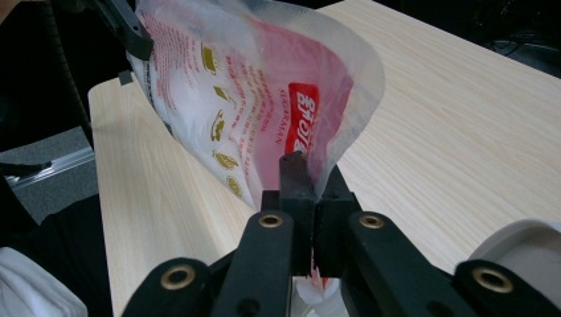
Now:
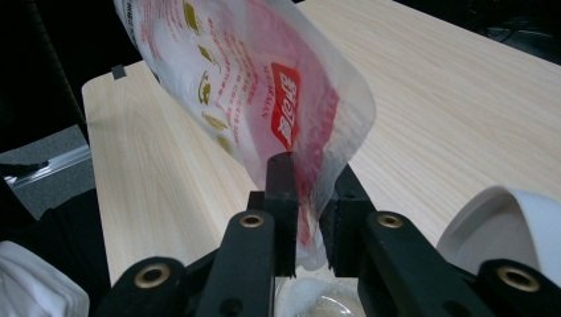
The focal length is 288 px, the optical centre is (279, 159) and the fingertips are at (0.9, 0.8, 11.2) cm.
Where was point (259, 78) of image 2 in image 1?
[275, 104]
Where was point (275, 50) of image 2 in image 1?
[294, 71]
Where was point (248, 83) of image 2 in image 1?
[262, 112]
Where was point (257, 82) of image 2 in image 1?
[272, 109]
